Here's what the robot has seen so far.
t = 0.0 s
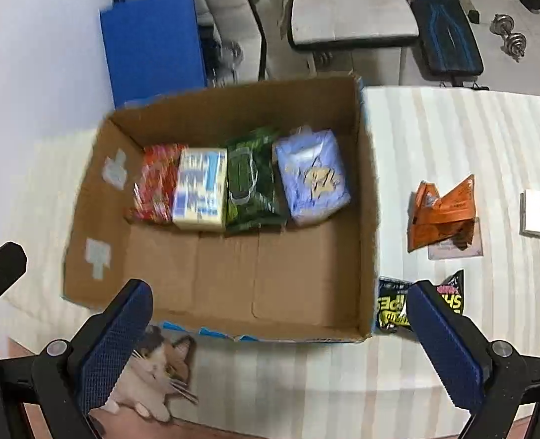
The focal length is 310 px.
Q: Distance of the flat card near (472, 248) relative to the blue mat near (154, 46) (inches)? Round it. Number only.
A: 35
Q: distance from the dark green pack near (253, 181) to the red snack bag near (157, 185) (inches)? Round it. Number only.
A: 5
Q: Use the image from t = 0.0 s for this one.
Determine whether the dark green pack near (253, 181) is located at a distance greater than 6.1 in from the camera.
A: Yes
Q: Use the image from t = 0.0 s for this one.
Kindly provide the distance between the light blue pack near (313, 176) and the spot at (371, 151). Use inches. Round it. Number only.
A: 3
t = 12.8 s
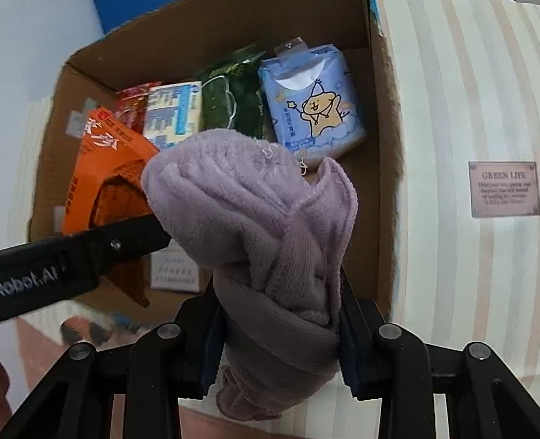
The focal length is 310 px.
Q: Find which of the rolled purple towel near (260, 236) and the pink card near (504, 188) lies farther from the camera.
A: pink card
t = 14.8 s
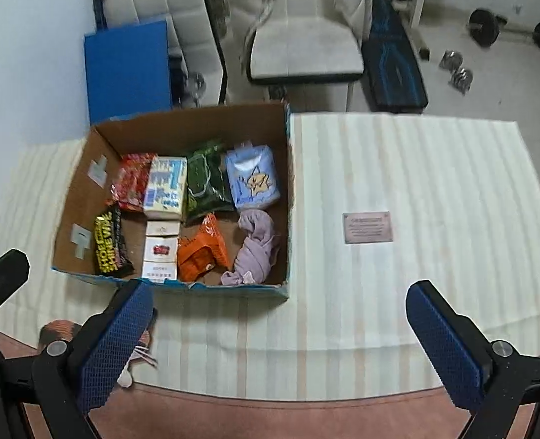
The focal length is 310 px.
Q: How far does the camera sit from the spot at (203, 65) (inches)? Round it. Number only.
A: 39
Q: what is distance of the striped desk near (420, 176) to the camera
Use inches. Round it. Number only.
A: 18
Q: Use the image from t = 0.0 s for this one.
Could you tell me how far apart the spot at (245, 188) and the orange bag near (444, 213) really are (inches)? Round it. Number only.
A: 9
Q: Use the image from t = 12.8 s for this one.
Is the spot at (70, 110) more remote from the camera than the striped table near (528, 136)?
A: Yes
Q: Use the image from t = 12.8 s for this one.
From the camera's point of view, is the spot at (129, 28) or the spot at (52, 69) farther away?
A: spot at (52, 69)
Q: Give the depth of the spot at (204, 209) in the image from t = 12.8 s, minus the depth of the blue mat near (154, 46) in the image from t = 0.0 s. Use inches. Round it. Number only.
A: -25
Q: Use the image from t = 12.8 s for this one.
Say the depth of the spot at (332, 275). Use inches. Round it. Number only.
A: 3
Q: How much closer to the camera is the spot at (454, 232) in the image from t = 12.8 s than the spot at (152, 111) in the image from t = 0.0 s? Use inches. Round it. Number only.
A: 5
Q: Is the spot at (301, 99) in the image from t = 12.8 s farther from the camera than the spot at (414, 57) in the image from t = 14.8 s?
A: No
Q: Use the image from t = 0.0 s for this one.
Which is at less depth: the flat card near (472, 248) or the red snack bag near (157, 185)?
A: flat card
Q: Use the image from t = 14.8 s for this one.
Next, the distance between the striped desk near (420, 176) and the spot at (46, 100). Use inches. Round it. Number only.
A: 37
